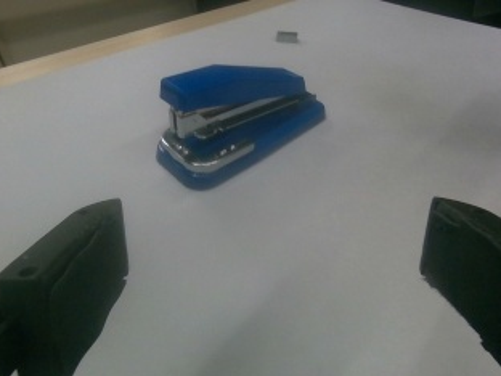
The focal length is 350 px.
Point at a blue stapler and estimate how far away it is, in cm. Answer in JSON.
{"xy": [243, 108], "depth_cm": 23.6}
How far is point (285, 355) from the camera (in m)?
0.15
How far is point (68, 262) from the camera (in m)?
0.06
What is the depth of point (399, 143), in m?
0.26
